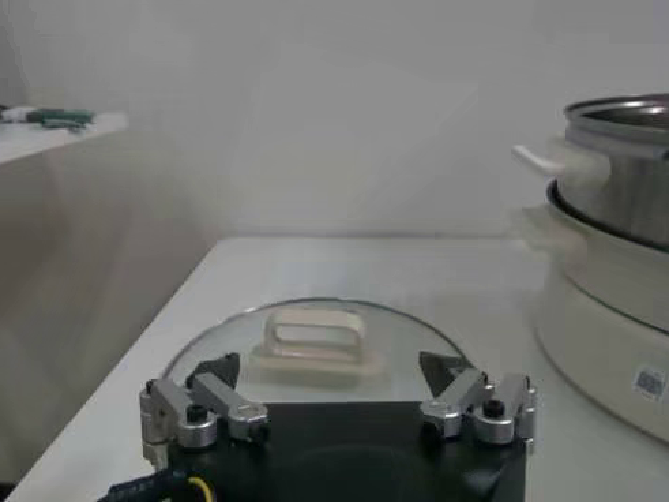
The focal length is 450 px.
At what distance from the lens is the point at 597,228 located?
32.6 cm

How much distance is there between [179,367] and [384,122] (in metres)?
0.44

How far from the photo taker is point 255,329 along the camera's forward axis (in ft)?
1.56

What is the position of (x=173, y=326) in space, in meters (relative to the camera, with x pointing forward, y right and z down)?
(0.490, -0.180, 0.084)

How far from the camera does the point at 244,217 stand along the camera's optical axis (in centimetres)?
73.1

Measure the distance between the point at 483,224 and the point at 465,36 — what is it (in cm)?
26.8

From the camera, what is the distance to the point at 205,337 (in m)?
0.47

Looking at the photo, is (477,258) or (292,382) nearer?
(292,382)

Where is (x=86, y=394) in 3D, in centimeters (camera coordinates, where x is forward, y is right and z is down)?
(91.0, -52.6, 30.4)

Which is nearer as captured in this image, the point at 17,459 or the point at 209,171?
the point at 209,171

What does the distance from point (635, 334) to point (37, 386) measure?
3.481 feet

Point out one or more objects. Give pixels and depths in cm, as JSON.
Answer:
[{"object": "cover", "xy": [311, 348], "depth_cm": 38.5}]

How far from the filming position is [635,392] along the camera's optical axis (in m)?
0.33

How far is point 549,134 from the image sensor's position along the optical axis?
64.3 cm

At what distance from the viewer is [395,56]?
0.62 metres

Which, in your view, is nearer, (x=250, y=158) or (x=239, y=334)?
(x=239, y=334)

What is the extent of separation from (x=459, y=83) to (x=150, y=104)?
0.46 m

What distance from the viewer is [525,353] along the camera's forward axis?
436 mm
